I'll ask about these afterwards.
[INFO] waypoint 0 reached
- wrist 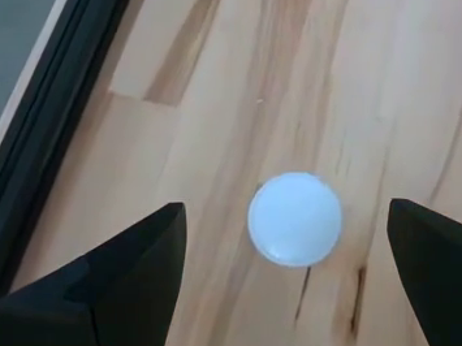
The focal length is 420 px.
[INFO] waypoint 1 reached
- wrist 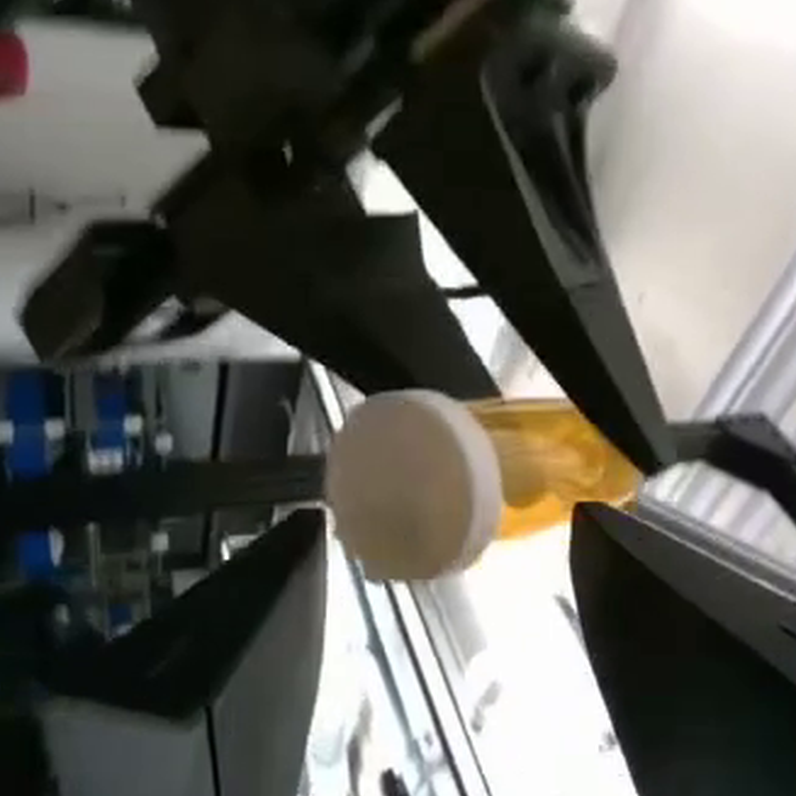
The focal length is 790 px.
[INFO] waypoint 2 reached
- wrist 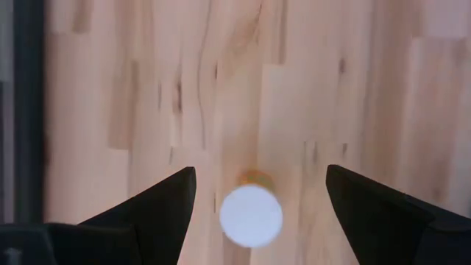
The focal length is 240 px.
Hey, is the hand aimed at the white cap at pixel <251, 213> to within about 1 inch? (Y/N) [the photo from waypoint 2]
N

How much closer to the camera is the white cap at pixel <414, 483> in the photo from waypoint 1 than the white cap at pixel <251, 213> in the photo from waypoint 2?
2.6 inches

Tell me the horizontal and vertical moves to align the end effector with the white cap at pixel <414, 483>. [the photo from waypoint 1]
Left by 0.2 inches, then up by 0.4 inches

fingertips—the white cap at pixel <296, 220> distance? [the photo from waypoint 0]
0.2 inches

